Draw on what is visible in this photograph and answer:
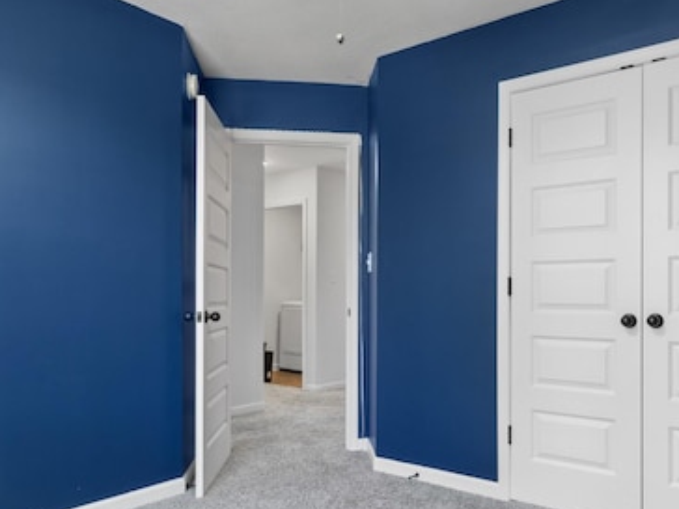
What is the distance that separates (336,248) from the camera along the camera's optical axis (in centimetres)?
632

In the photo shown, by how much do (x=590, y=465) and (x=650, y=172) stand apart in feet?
4.47

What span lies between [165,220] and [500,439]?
204 cm

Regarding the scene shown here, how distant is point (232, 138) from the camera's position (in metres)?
3.81

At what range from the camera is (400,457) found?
132 inches

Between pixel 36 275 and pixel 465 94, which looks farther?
pixel 465 94

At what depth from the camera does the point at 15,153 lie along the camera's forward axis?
8.26 feet

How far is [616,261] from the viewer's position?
2657 millimetres

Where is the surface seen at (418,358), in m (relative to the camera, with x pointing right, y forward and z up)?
(0.45, 3.31, -0.58)

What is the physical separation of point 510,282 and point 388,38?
1484 millimetres

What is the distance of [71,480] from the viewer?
268 cm

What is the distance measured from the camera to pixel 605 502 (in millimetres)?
2674

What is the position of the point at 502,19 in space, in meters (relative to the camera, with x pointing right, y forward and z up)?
(0.84, 3.02, 1.20)

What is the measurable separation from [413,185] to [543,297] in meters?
0.96

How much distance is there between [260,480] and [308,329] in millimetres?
2835

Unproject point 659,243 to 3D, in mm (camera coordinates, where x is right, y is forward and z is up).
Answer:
(1389, 2541, 48)

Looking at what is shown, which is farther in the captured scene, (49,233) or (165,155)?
(165,155)

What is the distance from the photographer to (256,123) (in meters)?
3.87

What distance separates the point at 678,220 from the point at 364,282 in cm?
192

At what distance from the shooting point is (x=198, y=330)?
296cm

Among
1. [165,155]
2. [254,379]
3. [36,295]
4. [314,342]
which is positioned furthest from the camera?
[314,342]

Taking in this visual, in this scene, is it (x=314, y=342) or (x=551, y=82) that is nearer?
(x=551, y=82)

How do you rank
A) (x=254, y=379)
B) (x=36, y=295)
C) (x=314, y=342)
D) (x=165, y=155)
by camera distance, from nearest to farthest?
(x=36, y=295), (x=165, y=155), (x=254, y=379), (x=314, y=342)
